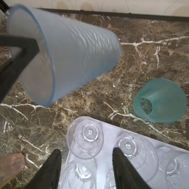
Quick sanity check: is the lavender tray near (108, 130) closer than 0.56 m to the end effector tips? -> yes
